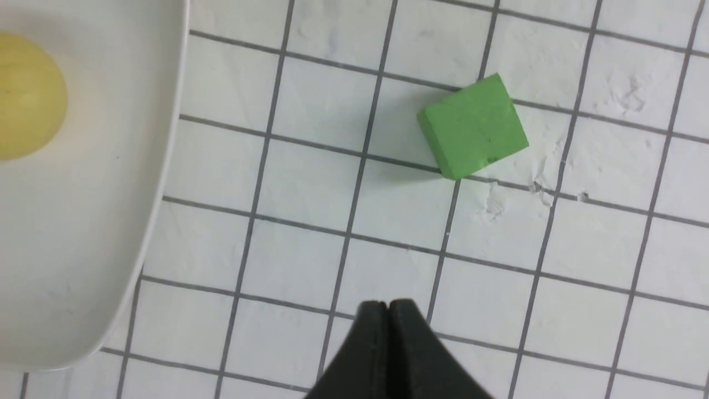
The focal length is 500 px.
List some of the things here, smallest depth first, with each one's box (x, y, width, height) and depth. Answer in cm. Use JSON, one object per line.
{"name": "yellow round object", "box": [0, 31, 68, 129], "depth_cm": 21.0}
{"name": "green cube", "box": [418, 74, 110, 106], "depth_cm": 21.1}
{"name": "white plate", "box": [0, 0, 188, 371], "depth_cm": 24.3}

